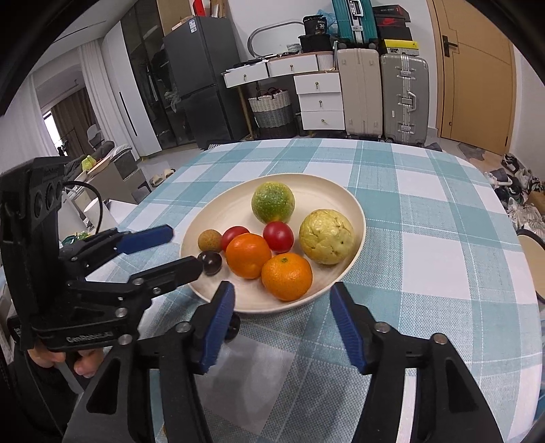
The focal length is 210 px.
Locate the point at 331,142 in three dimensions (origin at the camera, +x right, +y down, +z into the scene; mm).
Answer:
(103, -197, 401)

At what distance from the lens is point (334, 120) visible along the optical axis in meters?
1.39

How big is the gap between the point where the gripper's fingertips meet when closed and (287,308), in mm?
18

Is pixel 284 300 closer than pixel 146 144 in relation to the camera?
Yes

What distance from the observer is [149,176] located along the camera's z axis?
200.3cm

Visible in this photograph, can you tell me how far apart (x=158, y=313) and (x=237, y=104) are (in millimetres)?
2015

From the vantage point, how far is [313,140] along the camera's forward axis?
1.389ft

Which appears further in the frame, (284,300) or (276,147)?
(276,147)

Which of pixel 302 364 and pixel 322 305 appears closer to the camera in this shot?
pixel 302 364

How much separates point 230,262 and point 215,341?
10.8cm

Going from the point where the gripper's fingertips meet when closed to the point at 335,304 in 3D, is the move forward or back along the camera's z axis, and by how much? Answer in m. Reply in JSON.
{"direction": "back", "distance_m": 0.023}

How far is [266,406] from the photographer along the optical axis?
11.2cm

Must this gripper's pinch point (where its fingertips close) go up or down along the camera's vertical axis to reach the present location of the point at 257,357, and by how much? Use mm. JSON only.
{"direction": "down", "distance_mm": 58}

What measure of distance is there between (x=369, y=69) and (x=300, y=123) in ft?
2.48

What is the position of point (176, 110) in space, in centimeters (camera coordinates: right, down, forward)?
(-122.7, -145.1, 186.3)

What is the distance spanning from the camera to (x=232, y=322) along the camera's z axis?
0.493 ft

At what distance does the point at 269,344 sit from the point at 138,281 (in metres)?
0.11

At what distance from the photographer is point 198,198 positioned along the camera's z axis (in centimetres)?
33.6

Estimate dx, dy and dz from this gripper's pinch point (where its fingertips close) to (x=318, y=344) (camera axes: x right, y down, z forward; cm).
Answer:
(2.6, 4.6, 1.2)

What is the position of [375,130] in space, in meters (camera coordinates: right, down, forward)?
(0.695, -0.787, 1.309)

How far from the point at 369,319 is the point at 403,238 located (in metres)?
0.15

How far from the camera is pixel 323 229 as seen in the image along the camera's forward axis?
0.16m

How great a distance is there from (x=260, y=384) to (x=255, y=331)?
46mm

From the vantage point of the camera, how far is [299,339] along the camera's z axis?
14.7 cm

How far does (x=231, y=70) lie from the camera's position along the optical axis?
1.29 meters

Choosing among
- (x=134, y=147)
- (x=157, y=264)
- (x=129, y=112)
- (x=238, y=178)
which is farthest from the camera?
(x=134, y=147)

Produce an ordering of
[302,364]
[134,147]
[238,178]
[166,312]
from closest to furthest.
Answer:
[302,364], [166,312], [238,178], [134,147]
